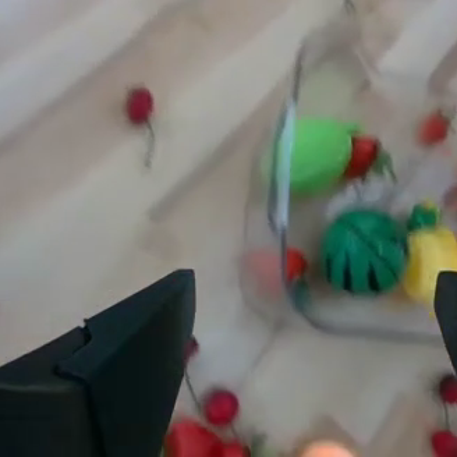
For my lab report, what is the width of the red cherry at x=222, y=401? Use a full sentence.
The red cherry at x=222, y=401 has a width of 0.9 inches.
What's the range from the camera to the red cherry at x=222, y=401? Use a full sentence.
The distance between the lens and the red cherry at x=222, y=401 is 11.1 inches.
